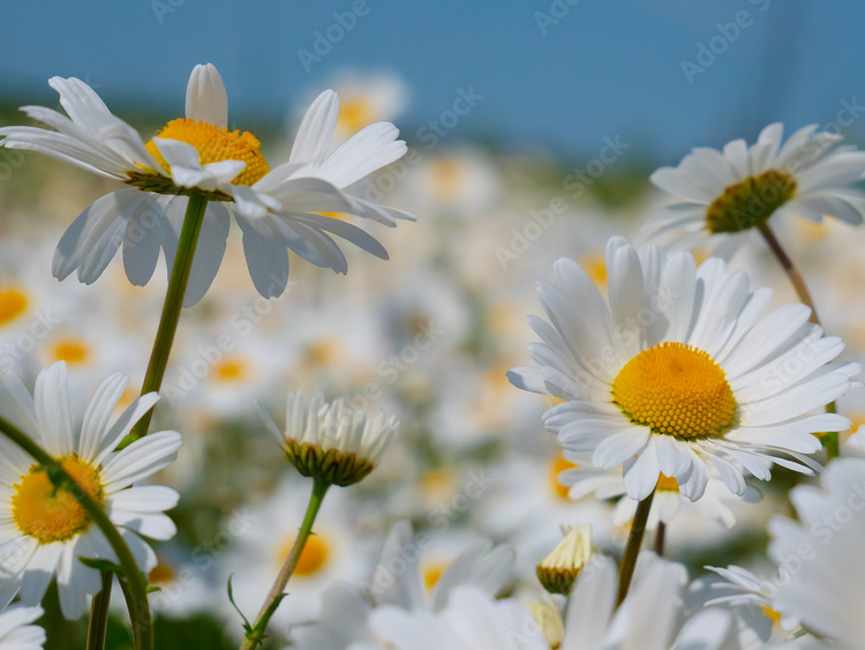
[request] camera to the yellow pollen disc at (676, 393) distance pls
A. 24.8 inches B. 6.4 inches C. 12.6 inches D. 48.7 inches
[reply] B. 6.4 inches
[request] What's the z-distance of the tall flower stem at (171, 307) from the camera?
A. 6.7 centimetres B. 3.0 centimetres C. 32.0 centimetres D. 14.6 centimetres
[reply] D. 14.6 centimetres
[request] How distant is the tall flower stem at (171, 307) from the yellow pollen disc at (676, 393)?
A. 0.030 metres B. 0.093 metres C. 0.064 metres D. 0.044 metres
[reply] C. 0.064 metres
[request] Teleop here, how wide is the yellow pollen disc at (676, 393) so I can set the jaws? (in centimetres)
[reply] 1.6 centimetres
